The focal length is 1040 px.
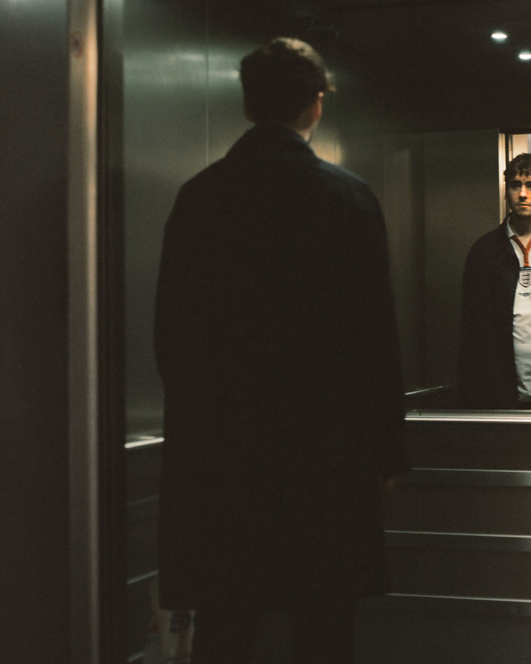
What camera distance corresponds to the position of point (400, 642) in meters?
2.88

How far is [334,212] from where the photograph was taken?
2804 millimetres

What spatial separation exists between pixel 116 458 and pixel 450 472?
973mm

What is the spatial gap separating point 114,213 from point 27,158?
29 centimetres

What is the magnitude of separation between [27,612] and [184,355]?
0.86 metres

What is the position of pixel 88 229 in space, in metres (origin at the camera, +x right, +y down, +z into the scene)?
(-0.52, -0.30, 3.06)

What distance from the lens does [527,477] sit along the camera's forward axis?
284 centimetres

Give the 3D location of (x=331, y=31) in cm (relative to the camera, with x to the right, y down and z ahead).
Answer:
(18, -84, 290)

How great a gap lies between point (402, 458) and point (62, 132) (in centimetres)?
136

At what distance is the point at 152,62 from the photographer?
305cm

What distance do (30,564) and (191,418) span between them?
0.63 m

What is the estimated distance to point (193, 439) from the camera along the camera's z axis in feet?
9.50

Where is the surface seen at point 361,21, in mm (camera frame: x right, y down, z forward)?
(269, -870, 2896)

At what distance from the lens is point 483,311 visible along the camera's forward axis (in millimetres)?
2820

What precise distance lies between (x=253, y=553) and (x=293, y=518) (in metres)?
0.15

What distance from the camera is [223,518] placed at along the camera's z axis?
2.85 m

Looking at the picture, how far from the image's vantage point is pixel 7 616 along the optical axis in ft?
9.65

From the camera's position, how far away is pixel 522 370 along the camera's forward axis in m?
2.79
